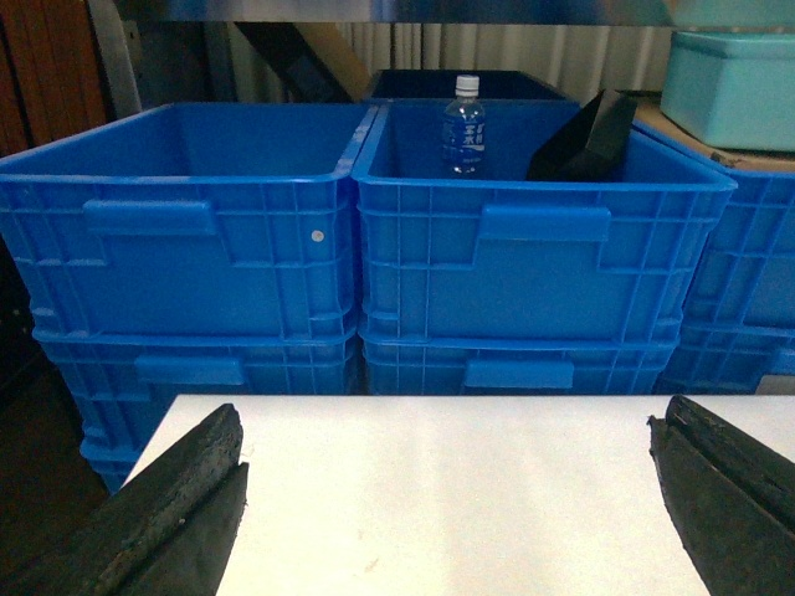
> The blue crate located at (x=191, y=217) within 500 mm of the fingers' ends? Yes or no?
Yes.
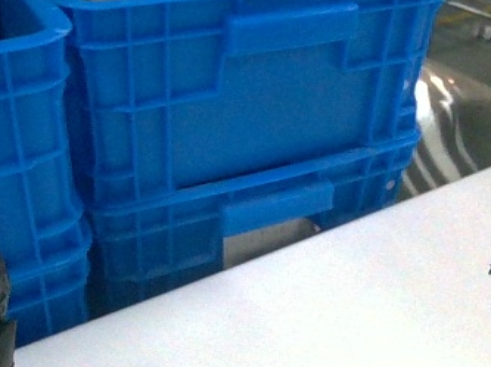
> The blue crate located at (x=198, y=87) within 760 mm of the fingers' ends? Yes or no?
Yes.
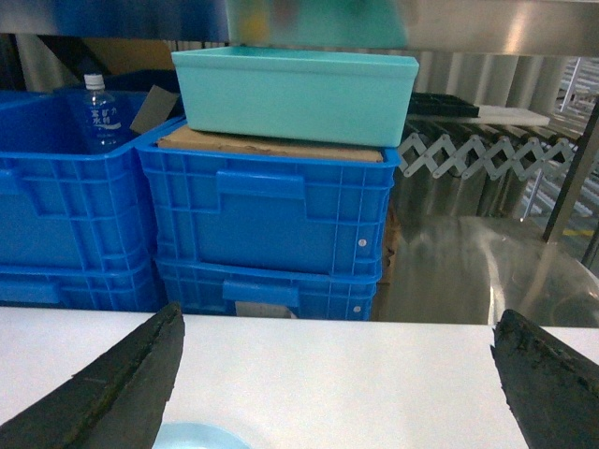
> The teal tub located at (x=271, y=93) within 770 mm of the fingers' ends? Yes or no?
Yes.
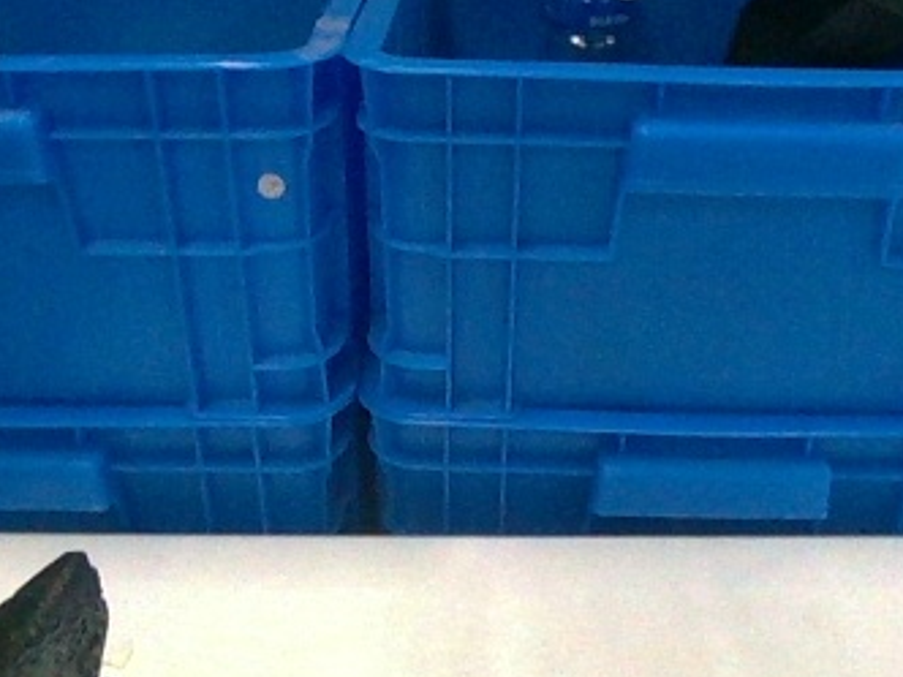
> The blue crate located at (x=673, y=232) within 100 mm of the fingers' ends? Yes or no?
No.
